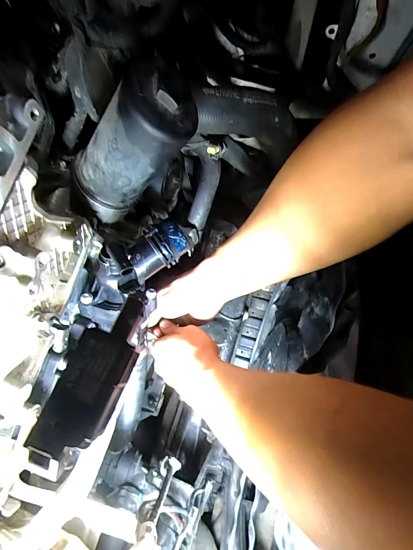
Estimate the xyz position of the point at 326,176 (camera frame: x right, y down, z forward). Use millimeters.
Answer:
(81, -67, 201)

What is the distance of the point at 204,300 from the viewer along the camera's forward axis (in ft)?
1.167

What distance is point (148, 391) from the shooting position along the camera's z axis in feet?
1.678

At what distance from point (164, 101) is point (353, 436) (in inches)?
8.58

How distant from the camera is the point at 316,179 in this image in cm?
20.6

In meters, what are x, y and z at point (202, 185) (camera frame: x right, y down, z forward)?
(-0.005, -0.117, 0.388)

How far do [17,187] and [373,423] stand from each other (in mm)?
228

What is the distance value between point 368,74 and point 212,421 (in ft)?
1.417

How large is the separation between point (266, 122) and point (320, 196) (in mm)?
145

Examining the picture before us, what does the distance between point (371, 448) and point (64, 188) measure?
0.946ft

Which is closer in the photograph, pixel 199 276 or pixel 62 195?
pixel 62 195

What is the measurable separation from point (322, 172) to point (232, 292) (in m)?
0.168

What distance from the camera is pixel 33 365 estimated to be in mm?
260

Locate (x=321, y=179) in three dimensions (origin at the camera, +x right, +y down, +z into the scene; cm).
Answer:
(7.9, -6.6, 20.4)

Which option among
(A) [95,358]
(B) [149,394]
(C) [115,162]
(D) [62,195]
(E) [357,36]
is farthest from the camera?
(B) [149,394]

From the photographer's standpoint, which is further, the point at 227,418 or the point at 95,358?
the point at 95,358

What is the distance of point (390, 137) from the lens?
17.2cm

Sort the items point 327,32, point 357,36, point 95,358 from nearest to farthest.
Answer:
point 95,358, point 357,36, point 327,32

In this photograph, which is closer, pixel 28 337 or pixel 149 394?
pixel 28 337

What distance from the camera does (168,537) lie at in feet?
1.267

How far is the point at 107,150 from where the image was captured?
0.781 feet

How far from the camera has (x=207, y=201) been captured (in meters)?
0.394

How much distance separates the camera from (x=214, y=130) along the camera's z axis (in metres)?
0.301
